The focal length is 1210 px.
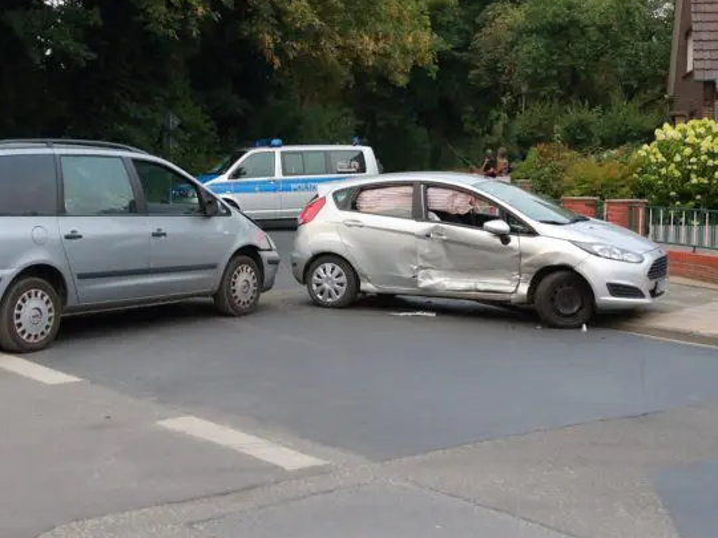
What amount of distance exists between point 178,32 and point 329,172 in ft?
20.3

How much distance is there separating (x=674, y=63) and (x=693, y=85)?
11.5 ft

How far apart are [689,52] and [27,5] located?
17143mm

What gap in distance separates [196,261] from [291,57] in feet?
65.8

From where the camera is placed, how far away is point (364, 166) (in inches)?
1042

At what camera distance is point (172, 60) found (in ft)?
98.9

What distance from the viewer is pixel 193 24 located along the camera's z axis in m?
27.4

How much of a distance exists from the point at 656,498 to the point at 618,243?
6.69 m

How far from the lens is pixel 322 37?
31.9 metres

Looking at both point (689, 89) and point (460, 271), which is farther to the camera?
point (689, 89)

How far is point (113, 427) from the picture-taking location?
778 centimetres

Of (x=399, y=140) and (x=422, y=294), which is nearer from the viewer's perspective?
(x=422, y=294)

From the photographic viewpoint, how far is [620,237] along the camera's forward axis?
13.1m

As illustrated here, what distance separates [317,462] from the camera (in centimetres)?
698

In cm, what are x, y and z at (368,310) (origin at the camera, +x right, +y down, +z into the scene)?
(11, 47, 1390)

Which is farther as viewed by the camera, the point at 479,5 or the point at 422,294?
the point at 479,5

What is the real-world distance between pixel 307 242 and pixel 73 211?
3636 millimetres

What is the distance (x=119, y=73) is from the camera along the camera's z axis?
29256mm

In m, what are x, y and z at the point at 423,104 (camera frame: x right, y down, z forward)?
(2.99, -7.66, 56.20)

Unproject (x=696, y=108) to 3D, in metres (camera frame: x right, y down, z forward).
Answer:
(8.67, -4.14, 31.42)

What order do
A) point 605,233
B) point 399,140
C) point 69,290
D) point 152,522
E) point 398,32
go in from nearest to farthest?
1. point 152,522
2. point 69,290
3. point 605,233
4. point 398,32
5. point 399,140

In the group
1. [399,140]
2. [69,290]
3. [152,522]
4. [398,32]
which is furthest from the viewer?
[399,140]

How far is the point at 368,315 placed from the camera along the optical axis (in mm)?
13441
